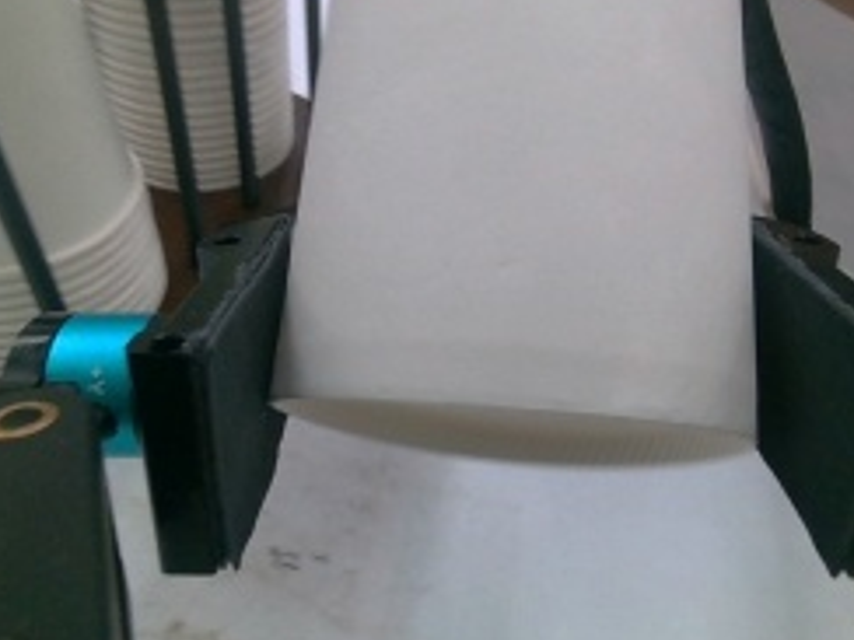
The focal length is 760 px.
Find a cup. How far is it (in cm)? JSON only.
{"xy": [512, 141], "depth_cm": 8.0}
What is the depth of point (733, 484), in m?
0.239
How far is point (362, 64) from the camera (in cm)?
8.8
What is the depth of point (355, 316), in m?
0.081
